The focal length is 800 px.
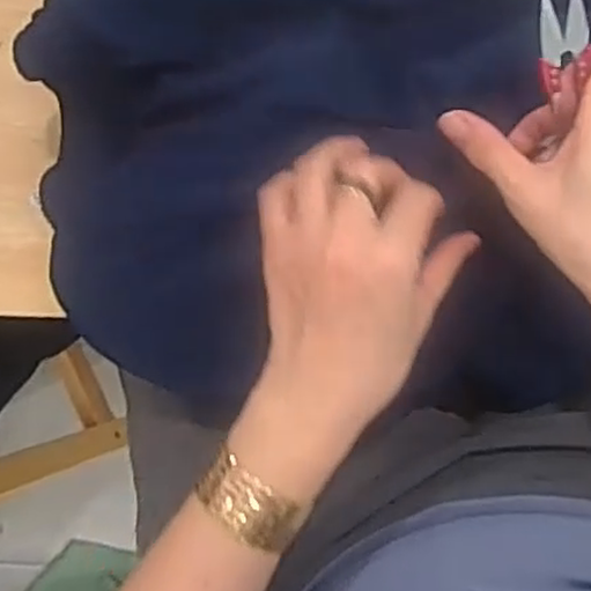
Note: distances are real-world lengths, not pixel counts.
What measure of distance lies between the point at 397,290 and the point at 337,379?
47mm

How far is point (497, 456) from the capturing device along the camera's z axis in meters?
0.440

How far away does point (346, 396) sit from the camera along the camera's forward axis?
14.39 inches

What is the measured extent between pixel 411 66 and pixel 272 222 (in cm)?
11.8

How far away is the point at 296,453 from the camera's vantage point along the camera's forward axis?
1.203 ft

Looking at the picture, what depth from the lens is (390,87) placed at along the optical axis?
0.416 metres

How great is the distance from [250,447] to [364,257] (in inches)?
3.86

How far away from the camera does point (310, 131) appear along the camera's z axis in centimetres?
41.4

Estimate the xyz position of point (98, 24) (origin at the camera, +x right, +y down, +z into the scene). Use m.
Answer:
(-0.096, -0.135, 0.400)

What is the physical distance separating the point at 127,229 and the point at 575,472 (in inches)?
10.35

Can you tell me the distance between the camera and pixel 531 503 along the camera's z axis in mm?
406

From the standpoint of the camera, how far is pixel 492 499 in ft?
1.347

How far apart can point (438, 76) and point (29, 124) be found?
25.0 cm

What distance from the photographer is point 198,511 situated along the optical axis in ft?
1.237

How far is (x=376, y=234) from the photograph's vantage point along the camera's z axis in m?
0.355

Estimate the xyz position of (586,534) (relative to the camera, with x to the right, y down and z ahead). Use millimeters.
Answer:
(140, 113, 385)

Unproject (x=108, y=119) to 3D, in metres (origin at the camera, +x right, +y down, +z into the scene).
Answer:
(-0.097, -0.094, 0.433)

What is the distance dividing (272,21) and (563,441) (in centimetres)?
28.1
